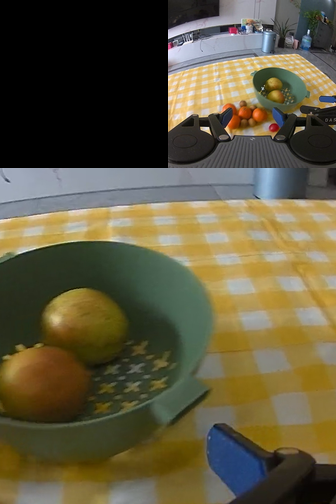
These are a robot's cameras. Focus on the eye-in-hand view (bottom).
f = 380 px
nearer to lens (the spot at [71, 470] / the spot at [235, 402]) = the spot at [71, 470]
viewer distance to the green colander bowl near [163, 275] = 31.7 cm
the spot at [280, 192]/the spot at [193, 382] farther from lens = the spot at [280, 192]
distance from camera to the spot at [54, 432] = 19.1 cm
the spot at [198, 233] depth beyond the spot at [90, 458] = 27.4 cm
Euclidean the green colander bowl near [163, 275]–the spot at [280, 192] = 143.4 cm
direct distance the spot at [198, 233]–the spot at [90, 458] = 35.6 cm
